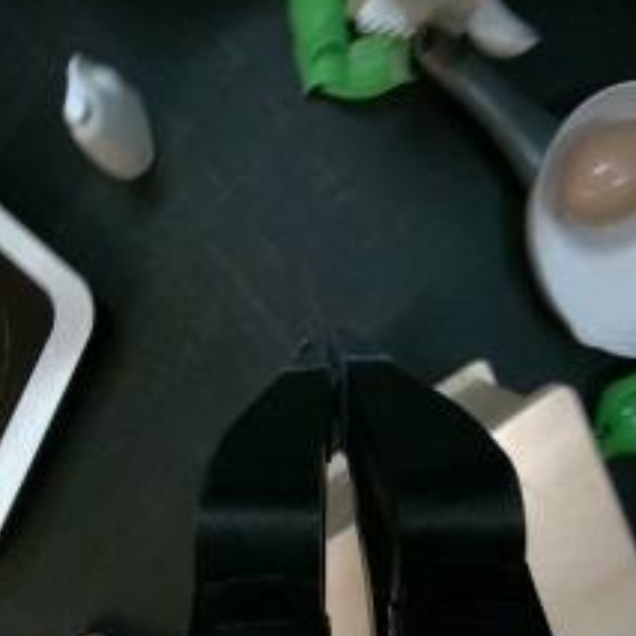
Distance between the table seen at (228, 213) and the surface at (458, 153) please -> approximately 0.129 meters
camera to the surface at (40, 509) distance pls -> approximately 0.260 meters
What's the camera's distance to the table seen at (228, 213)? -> approximately 0.257 meters
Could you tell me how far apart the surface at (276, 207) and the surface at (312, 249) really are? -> approximately 0.026 meters
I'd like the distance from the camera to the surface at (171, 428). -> approximately 0.259 meters
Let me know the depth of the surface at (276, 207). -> approximately 0.257 meters
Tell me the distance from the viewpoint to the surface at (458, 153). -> approximately 0.255 meters
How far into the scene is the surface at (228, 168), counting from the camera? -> approximately 0.257 meters
